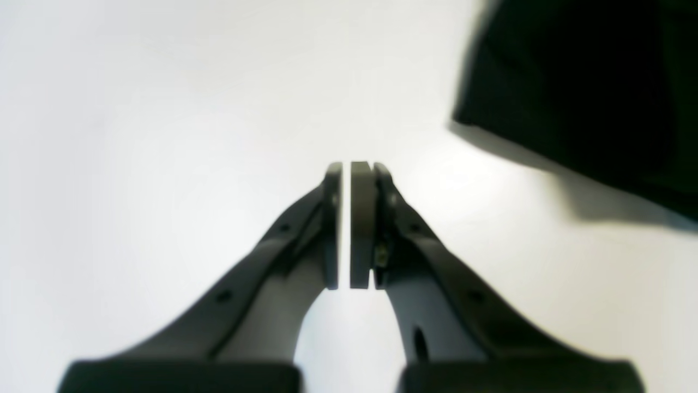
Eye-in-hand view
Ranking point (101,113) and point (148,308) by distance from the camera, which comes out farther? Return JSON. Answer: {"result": "point (101,113)"}
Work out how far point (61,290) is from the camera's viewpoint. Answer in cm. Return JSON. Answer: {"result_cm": 15.0}
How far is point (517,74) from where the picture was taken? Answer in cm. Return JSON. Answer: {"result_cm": 16.6}
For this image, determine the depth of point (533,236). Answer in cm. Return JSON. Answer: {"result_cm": 14.6}
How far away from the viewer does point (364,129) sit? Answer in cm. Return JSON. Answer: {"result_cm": 16.3}
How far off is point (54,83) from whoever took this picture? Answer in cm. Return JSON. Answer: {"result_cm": 17.7}
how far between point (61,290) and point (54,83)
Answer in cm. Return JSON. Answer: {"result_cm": 12.5}
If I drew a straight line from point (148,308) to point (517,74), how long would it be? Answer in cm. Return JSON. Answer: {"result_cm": 23.2}
